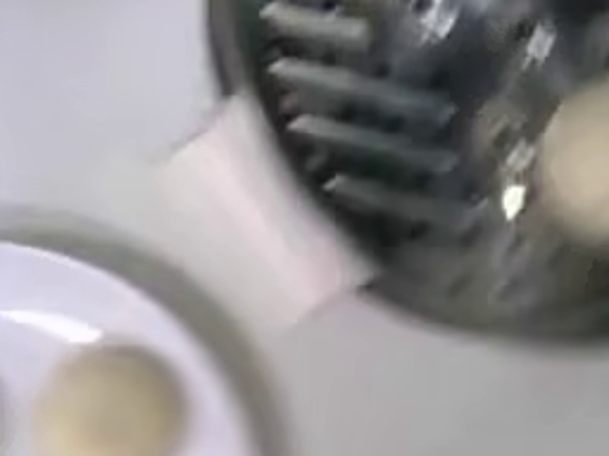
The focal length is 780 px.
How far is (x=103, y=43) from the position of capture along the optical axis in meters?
0.477

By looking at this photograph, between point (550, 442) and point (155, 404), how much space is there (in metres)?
0.243

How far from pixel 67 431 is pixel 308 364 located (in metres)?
0.137

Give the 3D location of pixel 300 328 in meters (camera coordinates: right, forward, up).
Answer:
(-0.001, 0.459, -0.060)

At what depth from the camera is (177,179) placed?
1.541 ft

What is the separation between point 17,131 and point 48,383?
14.1 cm

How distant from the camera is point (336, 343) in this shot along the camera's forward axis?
462 millimetres

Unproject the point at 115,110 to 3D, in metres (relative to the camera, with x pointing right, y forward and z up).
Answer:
(-0.105, 0.473, 0.065)

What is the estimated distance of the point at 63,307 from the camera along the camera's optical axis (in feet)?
1.482

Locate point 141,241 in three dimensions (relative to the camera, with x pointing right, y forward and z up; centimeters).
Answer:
(-9.1, 46.3, -0.9)

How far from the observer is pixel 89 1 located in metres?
0.479

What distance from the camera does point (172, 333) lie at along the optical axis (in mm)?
454

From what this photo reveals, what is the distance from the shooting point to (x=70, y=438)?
1.459ft

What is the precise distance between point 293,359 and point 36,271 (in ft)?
0.491

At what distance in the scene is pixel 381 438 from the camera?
457 millimetres

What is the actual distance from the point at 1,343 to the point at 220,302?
11.9 cm

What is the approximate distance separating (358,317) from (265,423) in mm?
83

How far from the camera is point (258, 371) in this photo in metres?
0.457
